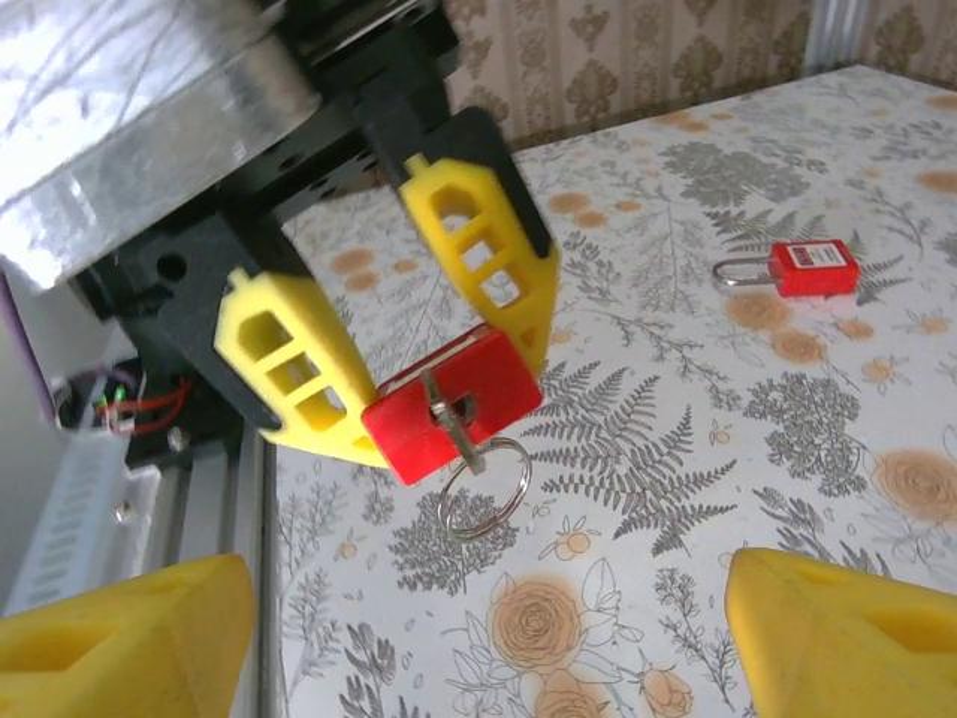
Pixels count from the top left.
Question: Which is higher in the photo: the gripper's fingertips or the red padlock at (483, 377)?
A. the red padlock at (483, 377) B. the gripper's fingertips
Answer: A. the red padlock at (483, 377)

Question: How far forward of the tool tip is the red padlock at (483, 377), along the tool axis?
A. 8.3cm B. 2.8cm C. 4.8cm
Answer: C. 4.8cm

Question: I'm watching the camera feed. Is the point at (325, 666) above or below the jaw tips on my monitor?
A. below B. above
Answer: A. below

